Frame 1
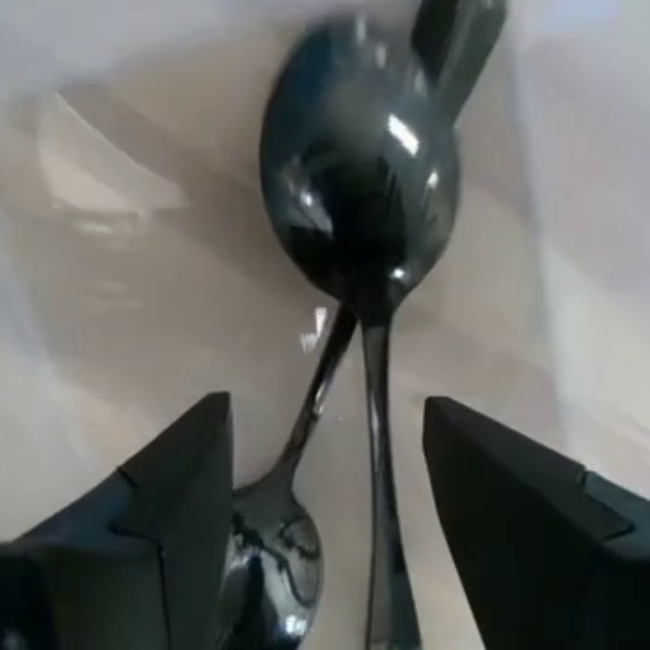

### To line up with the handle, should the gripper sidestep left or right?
right

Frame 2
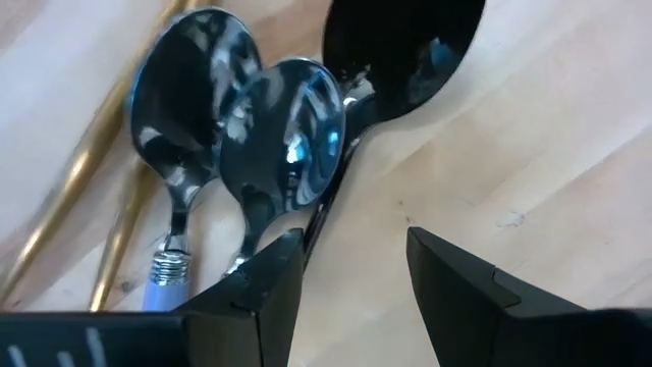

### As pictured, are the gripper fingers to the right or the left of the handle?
right

